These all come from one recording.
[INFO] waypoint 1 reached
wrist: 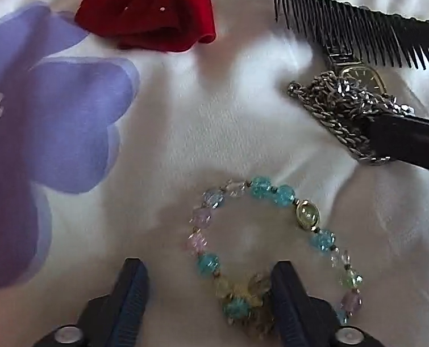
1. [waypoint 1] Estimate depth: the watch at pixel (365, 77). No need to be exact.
17 centimeters.
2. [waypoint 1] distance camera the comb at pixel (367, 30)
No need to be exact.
18 centimeters.
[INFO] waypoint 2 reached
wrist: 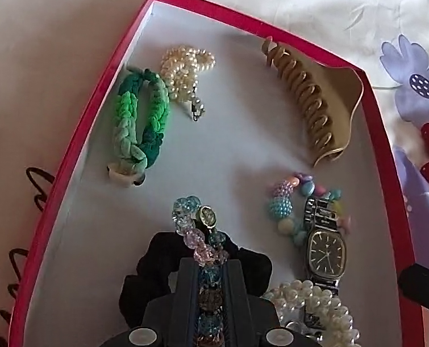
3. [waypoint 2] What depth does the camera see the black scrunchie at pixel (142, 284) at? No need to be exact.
14 centimeters.
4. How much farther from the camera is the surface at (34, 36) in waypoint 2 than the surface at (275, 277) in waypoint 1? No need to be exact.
11 centimeters.
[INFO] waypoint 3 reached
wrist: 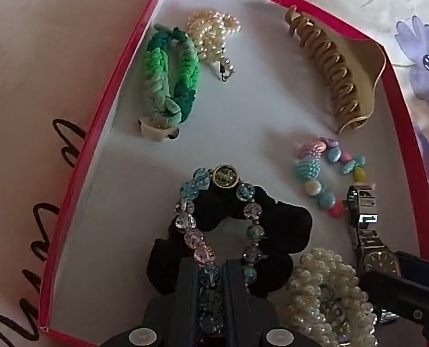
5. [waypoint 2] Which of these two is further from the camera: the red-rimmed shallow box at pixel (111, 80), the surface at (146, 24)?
The surface at (146, 24).
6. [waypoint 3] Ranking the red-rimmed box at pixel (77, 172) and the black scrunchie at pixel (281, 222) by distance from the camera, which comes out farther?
The black scrunchie.
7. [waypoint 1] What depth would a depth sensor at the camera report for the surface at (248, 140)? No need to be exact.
14 centimeters.
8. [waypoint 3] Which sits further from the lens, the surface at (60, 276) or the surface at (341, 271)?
The surface at (341, 271).
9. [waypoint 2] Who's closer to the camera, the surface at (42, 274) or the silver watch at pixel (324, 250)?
The surface at (42, 274).
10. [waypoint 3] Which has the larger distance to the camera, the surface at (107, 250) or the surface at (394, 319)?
The surface at (394, 319).
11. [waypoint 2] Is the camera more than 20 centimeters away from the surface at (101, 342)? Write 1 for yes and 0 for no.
0
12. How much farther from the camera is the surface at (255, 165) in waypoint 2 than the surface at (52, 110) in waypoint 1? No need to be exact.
10 centimeters.
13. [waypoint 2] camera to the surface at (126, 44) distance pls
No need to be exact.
22 centimeters.
